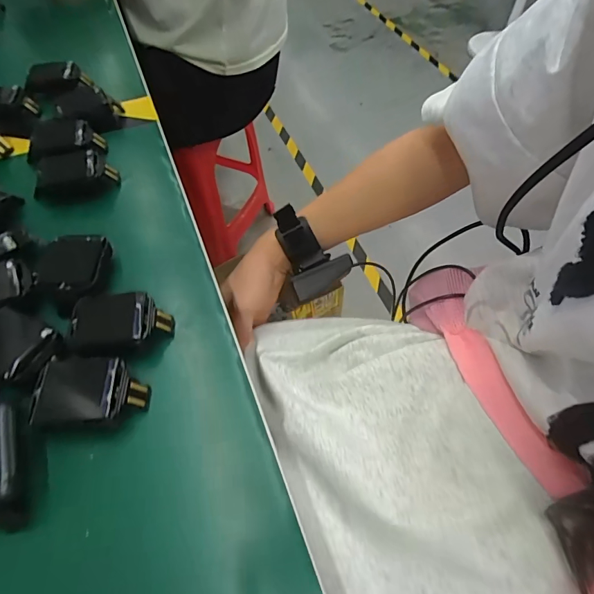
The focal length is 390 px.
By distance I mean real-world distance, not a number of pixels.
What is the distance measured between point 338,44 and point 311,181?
0.987m

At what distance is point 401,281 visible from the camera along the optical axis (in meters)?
1.164

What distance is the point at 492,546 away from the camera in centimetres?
25.1

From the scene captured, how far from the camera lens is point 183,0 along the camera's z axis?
2.140 feet

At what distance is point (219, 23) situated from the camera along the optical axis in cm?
69.0

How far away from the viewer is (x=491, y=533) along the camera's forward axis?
0.253m

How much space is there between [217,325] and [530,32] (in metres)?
0.264

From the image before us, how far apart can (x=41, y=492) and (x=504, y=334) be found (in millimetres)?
312

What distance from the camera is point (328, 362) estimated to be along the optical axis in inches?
15.20

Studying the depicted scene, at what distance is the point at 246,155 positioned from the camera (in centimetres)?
121.6

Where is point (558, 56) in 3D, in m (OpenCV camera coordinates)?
(0.150, -0.139, 0.227)

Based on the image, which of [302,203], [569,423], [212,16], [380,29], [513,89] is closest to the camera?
[569,423]

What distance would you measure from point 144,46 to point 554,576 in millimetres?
903

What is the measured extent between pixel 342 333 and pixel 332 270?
7.1 centimetres

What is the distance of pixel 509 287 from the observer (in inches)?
13.13

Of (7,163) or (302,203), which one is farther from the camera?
(302,203)

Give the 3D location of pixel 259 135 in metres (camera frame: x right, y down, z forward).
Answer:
(-0.136, -0.584, 1.425)

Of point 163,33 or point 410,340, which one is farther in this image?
point 163,33

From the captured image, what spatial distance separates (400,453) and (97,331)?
0.770ft

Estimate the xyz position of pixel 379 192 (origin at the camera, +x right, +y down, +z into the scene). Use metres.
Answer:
(0.081, -0.103, 0.388)

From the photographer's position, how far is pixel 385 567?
28.3 centimetres

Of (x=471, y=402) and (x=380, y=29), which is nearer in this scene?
(x=471, y=402)

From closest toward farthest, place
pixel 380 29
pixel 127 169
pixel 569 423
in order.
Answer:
pixel 569 423, pixel 127 169, pixel 380 29
